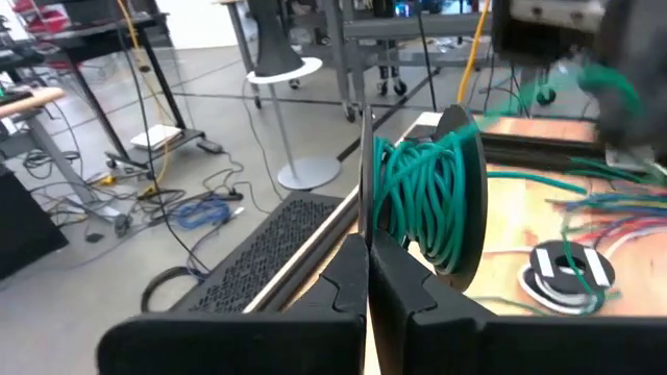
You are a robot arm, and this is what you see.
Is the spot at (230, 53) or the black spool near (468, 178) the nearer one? The black spool near (468, 178)
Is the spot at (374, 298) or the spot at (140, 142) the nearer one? The spot at (374, 298)
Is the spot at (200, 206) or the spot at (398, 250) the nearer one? The spot at (398, 250)
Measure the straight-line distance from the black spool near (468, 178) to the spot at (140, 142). 287 cm
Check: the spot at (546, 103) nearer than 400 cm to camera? Yep
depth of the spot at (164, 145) 243 cm
